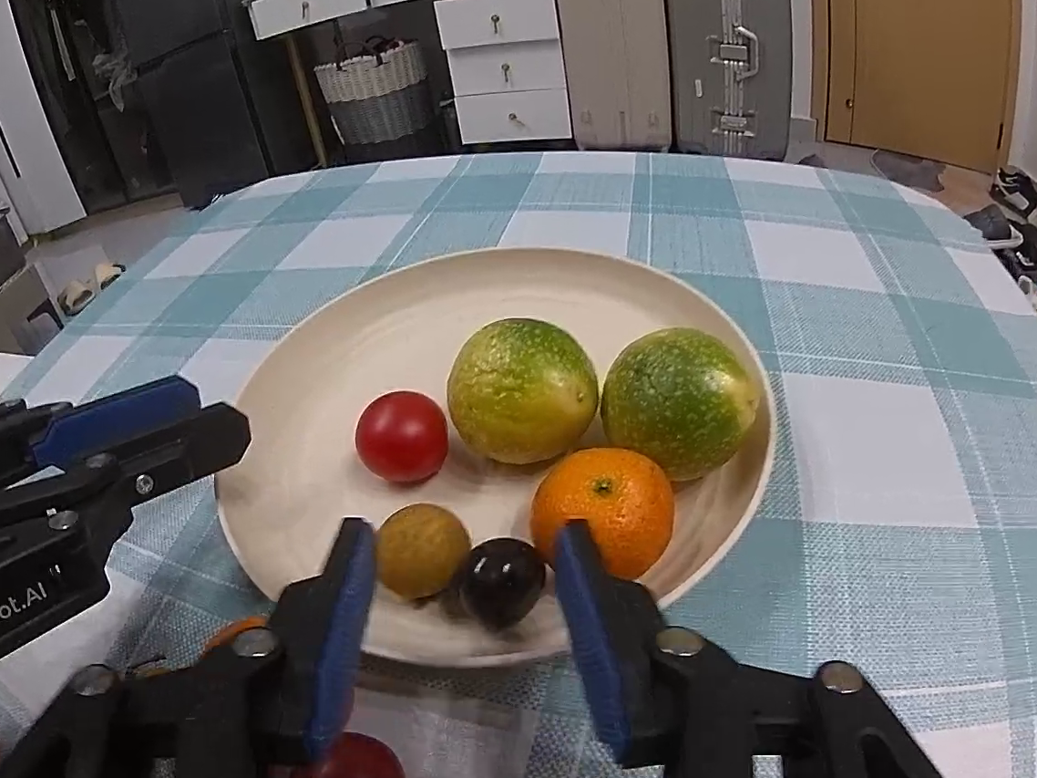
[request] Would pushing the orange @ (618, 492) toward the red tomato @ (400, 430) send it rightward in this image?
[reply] No.
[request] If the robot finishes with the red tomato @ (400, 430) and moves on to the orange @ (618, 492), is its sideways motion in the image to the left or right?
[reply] Right.
